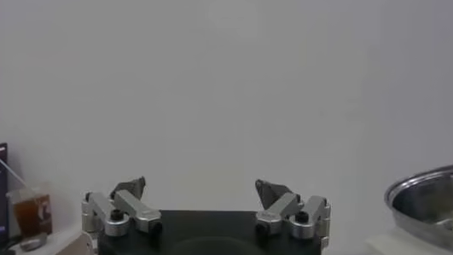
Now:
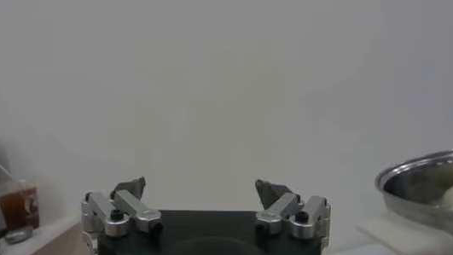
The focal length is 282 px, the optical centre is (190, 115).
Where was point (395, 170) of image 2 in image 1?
[404, 184]
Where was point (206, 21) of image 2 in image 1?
[214, 31]
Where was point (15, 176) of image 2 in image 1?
[29, 183]
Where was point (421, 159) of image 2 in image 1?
[431, 173]
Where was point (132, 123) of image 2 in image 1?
[142, 131]
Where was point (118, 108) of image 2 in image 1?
[128, 117]
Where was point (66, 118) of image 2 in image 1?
[78, 126]
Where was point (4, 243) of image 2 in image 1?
[20, 250]
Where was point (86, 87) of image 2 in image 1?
[97, 96]
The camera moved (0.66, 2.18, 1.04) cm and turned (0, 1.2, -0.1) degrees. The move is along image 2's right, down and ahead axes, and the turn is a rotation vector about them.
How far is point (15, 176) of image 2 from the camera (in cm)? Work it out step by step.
Match in image 1: (29, 183)
Lens distortion: small
With the camera's turn undone = (29, 183) rotated by (0, -1.2, 0.1) degrees = (21, 184)
Disparity in y = 184 − 176 = 8 px, too small to triangulate
Depth ≈ 71.5 cm
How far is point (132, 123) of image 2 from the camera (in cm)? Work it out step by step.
Match in image 1: (142, 131)
Lens distortion: small
With the camera's turn undone = (142, 131) rotated by (0, -1.2, 0.1) degrees = (136, 131)
Disparity in y = 131 − 123 = 8 px, too small to triangulate
Depth ≈ 68.3 cm
